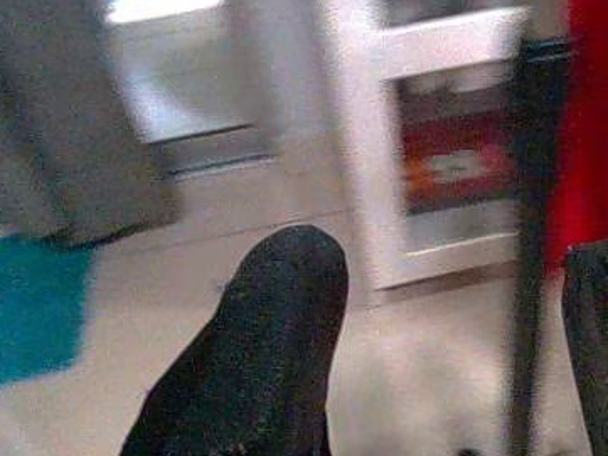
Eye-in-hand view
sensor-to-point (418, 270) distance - 1.018 metres
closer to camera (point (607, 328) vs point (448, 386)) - point (607, 328)
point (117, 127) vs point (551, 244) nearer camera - point (551, 244)
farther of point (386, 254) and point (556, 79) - point (386, 254)
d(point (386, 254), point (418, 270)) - 0.066 metres
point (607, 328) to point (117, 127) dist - 1.073 metres
